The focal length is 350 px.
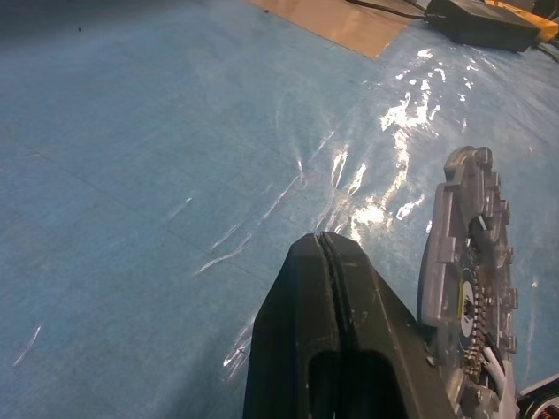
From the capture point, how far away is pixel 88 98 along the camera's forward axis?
0.226 meters

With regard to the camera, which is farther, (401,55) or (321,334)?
(401,55)

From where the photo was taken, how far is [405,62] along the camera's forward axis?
1.397 feet

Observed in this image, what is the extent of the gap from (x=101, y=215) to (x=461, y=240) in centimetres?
15.4

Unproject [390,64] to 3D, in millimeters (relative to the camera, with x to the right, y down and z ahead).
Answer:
(130, -169, 406)

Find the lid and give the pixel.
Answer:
[470,255]

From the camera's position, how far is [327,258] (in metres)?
0.082

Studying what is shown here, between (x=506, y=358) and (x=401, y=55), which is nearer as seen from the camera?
(x=506, y=358)

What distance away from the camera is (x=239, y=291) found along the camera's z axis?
158 mm

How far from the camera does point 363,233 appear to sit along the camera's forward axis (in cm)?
20.3

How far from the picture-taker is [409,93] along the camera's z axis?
363 millimetres

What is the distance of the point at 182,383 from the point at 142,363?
0.016 metres

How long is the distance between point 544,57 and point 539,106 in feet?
0.917

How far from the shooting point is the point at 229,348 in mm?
140

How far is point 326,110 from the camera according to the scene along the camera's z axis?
29.4cm

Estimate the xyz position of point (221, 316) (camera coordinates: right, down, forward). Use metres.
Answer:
(-0.025, 0.046, 0.148)

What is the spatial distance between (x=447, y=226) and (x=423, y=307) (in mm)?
24

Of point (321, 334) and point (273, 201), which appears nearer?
point (321, 334)
